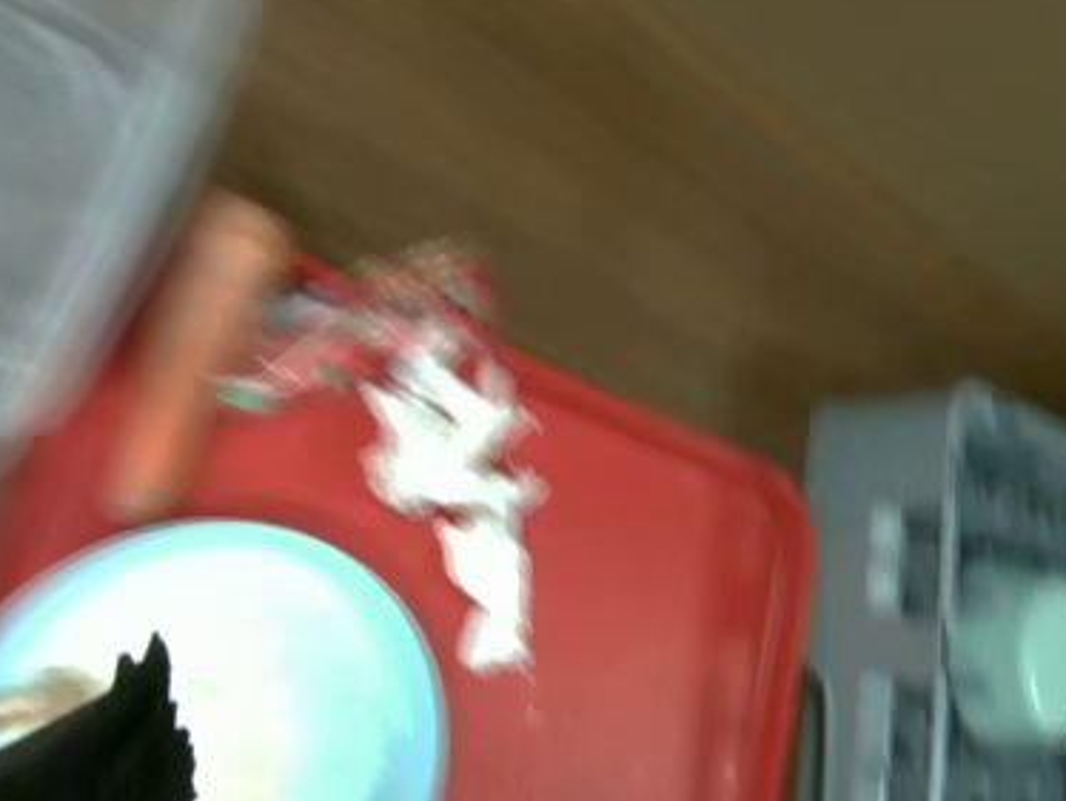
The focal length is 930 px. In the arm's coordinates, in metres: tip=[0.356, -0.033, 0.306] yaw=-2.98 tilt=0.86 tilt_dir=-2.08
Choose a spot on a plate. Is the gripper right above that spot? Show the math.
Plate: at (306, 688)
Spot straight below the gripper: (132, 609)
Gap right in the image ~ 0.068 m
Gap up in the image ~ -0.032 m
Image right, in the arm's axes = (cos(yaw), sin(yaw)) = (cos(-2.98), sin(-2.98)) = (-0.987, -0.161)
Image up, in the arm's axes = (-sin(yaw), cos(yaw)) = (0.161, -0.987)
Move = gap right * image right + gap up * image up = 0.068 * (-0.987, -0.161) + (-0.032) * (0.161, -0.987) = (-0.072, 0.021) m
New position = tip + move = (0.356, -0.033) + (-0.072, 0.021) = (0.284, -0.012) m
Length of the move = sqrt((-0.072)**2 + 0.021**2) = 0.075 m
Lined up (within 0.02 m)? 0.075 >= 0.02, so no
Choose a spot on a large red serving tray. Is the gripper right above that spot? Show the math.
Large red serving tray: at (617, 745)
Spot straight below the gripper: (132, 609)
Gap right in the image ~ 0.232 m
Gap up in the image ~ -0.070 m
Image right, in the arm's axes = (cos(yaw), sin(yaw)) = (cos(-2.98), sin(-2.98)) = (-0.987, -0.161)
Image up, in the arm's axes = (-sin(yaw), cos(yaw)) = (0.161, -0.987)
Move = gap right * image right + gap up * image up = 0.232 * (-0.987, -0.161) + (-0.070) * (0.161, -0.987) = (-0.240, 0.032) m
New position = tip + move = (0.356, -0.033) + (-0.240, 0.032) = (0.116, -0.001) m
Length of the move = sqrt((-0.240)**2 + 0.032**2) = 0.242 m
Lined up (within 0.02 m)? 0.242 >= 0.02, so no
